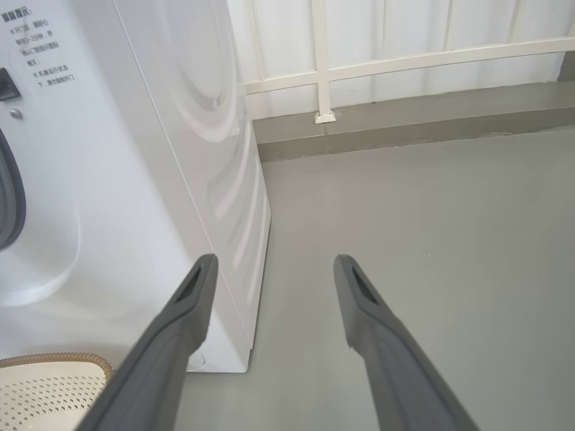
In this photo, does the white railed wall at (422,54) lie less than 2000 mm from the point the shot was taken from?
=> Yes.
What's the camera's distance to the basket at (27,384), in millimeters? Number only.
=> 405
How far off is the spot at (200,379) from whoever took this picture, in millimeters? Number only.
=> 471
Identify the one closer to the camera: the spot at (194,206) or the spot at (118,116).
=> spot at (118,116)
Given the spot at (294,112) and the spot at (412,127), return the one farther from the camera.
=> spot at (294,112)
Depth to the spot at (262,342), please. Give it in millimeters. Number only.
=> 509
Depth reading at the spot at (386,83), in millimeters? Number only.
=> 1079
